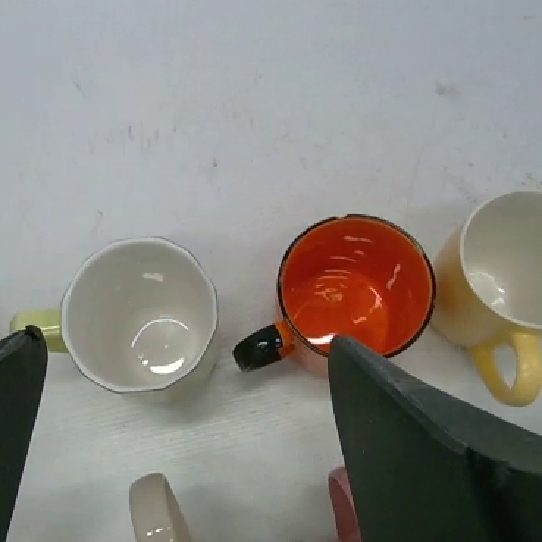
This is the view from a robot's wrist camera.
lateral gap from the gripper to the orange mug at pixel (354, 276) = 10.6cm right.
gripper advance needed to reach the orange mug at pixel (354, 276) = 17.2cm.
